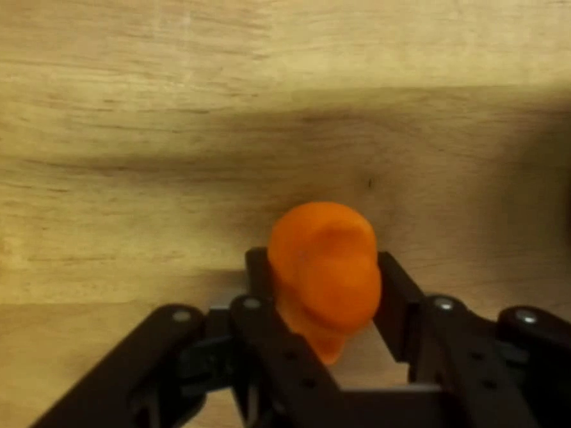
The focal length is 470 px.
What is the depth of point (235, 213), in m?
0.170
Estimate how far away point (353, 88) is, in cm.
15.9
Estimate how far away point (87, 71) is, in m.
0.159
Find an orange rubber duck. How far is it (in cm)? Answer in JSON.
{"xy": [323, 237], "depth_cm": 14.5}
